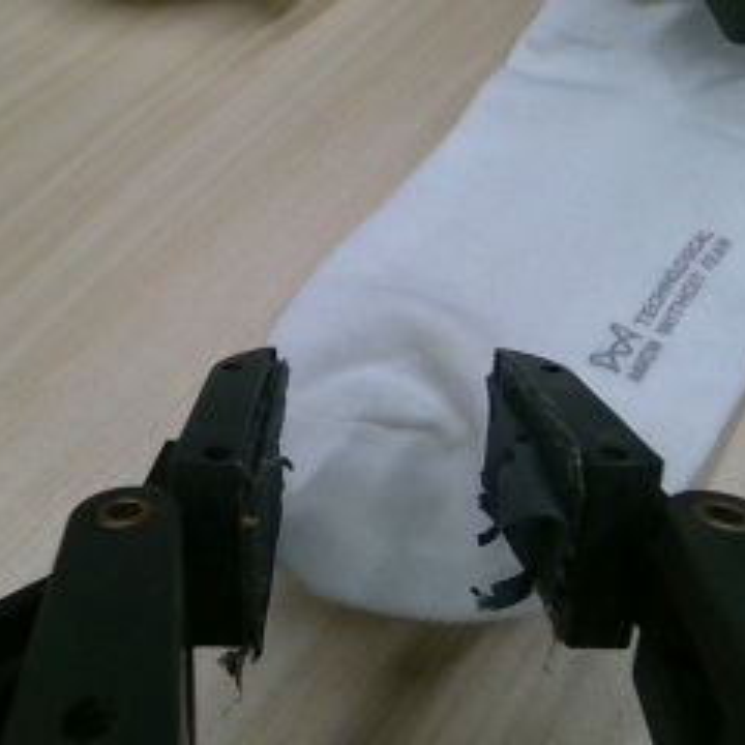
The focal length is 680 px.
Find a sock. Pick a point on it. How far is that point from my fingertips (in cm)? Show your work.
Where the fingertips would meet: pixel (386, 417), depth: about 11.4 cm
Sock: pixel (591, 240), depth: about 14.4 cm
Forward = object depth - fingertip depth = 14.4 - 11.4 = 3.0 cm
Right of the fingertips: about 4.7 cm
Down from the fingertips: about -3.6 cm
Total distance = sqrt(forward^2 + right^2 + down^2) = sqrt(3.0^2 + 4.7^2 + (-3.6)^2) = 6.6 cm
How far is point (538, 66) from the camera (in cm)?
16.7
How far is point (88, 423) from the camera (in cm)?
13.1
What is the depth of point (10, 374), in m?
0.137
